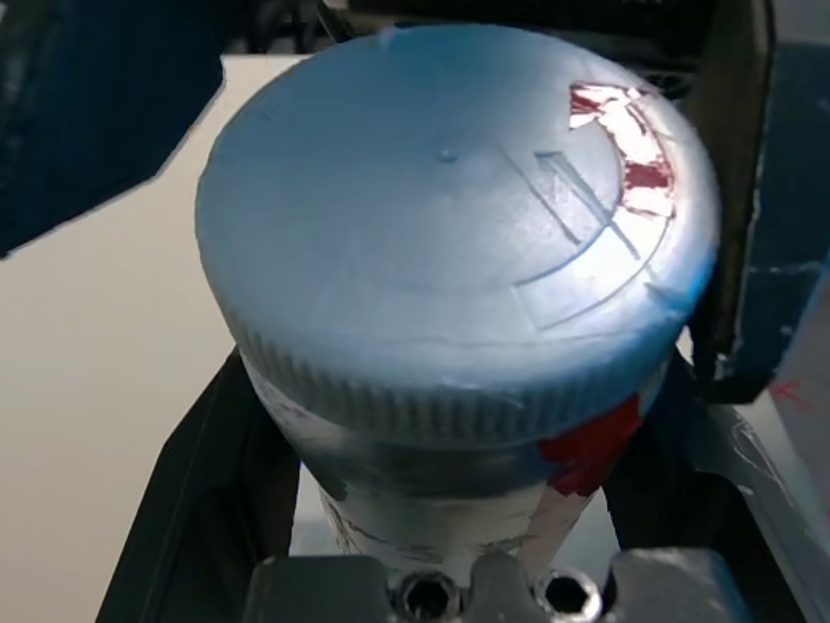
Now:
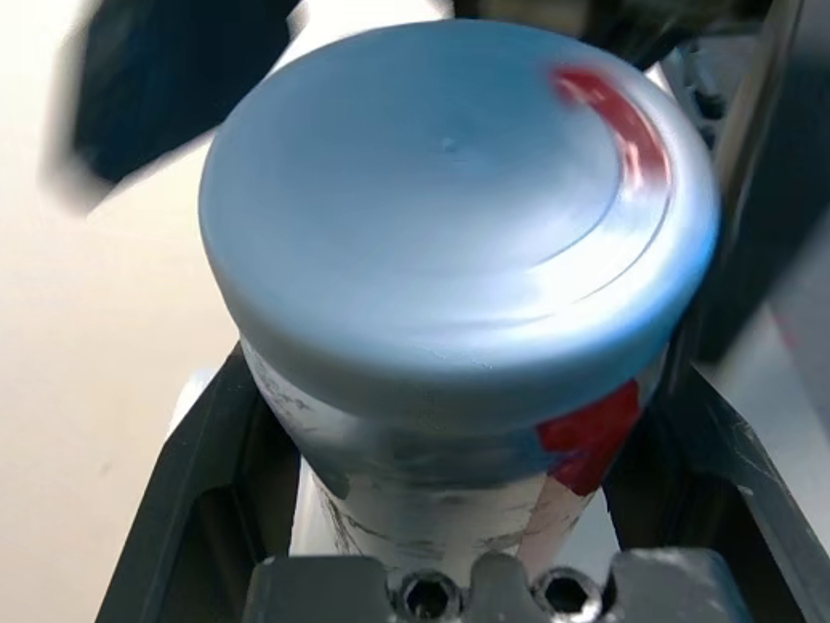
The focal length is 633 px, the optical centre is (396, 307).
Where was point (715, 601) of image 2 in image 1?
on the gripper
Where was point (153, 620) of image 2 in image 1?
on the gripper
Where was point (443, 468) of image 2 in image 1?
on the gripper
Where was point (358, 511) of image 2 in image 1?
on the gripper
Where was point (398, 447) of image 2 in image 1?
on the gripper
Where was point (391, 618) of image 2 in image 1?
on the gripper
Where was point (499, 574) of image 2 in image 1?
on the gripper
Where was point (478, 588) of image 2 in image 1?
on the gripper
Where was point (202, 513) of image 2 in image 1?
on the gripper
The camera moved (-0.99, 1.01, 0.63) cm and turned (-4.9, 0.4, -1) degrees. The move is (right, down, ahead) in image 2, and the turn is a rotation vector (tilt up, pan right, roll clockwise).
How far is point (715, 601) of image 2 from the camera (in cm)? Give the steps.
In image 1: it moves with the camera, so can't triangulate
Depth by eye ≈ 6.1 cm
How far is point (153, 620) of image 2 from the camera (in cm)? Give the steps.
In image 1: it moves with the camera, so can't triangulate
Depth by eye ≈ 7.0 cm
